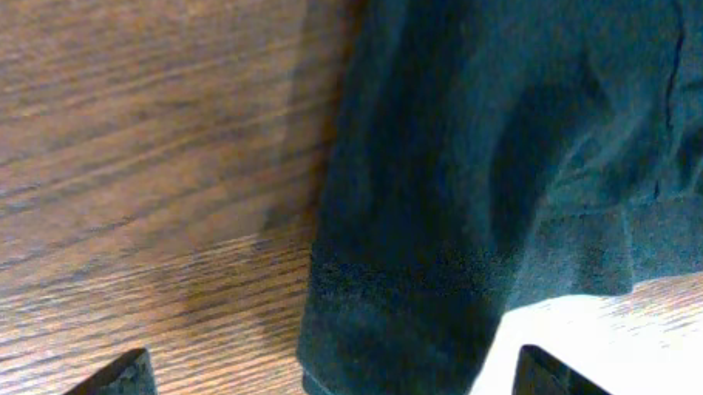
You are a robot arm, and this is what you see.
planar fingertip move to the T-shirt at (x=586, y=111) ... Right by 64 mm / up by 36 mm.
